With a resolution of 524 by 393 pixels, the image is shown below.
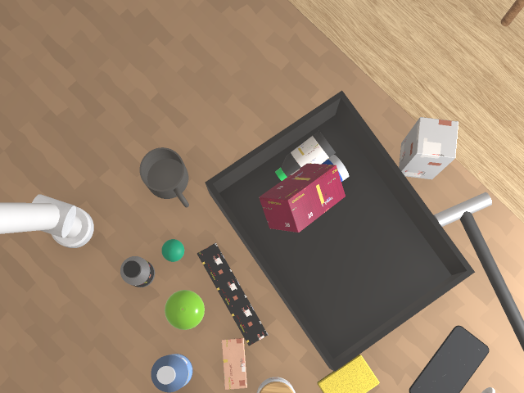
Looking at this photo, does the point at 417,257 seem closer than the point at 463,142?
Yes

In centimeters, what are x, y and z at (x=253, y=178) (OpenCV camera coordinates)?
(-1.7, -3.4, 155.0)

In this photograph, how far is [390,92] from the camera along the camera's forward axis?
2.333 m

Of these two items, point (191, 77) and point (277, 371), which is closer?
point (277, 371)

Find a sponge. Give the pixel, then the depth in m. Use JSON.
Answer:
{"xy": [350, 378], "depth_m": 1.459}

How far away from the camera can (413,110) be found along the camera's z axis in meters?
2.324

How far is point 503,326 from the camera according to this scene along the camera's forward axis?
1504 millimetres

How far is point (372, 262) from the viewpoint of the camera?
152.2 centimetres

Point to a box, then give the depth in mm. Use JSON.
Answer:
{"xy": [232, 294], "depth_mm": 1481}

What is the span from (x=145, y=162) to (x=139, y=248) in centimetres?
16.7

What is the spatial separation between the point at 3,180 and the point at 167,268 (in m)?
0.362

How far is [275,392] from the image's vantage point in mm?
1378

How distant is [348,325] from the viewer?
1.502 m

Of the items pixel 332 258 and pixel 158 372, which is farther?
pixel 332 258

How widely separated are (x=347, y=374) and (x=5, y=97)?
84.9 centimetres

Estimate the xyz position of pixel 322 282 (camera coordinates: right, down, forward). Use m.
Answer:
(0.115, 0.163, 1.516)

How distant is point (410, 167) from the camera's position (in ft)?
4.827

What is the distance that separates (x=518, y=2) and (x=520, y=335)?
1100 millimetres

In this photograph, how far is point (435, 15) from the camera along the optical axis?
2.372 metres
